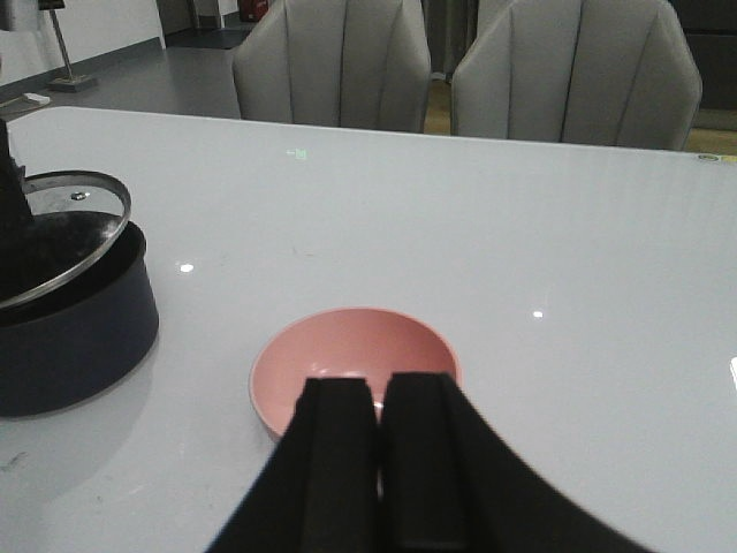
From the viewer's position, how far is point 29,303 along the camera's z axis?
38.1cm

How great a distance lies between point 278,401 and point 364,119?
1094mm

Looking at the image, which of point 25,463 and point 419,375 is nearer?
point 419,375

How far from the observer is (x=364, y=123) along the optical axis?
1.383 meters

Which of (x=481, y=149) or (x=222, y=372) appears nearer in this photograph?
(x=222, y=372)

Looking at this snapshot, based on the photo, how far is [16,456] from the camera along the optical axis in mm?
387

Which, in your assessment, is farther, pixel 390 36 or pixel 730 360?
pixel 390 36

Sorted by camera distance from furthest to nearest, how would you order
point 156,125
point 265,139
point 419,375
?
point 156,125
point 265,139
point 419,375

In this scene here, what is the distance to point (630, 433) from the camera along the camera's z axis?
0.390 metres

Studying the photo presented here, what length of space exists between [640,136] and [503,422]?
943mm

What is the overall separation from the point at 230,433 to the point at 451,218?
1.220ft

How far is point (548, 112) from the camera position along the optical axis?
4.063ft

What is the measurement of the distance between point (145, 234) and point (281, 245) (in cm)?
16.0

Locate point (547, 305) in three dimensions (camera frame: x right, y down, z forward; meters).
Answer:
(0.165, 0.039, 0.515)

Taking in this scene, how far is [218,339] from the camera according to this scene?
1.591ft

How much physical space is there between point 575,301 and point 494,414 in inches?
6.64

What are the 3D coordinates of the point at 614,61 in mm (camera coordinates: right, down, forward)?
(505, -408, 1158)

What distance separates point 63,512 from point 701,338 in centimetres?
48.8

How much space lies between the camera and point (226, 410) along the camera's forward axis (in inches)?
16.41

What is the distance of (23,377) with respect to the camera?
0.394 metres

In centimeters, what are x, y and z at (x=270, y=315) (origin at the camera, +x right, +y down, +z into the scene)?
(-8.6, 4.7, 51.2)

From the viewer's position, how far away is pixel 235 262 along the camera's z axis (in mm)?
590

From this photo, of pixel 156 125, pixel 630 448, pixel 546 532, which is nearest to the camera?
pixel 546 532
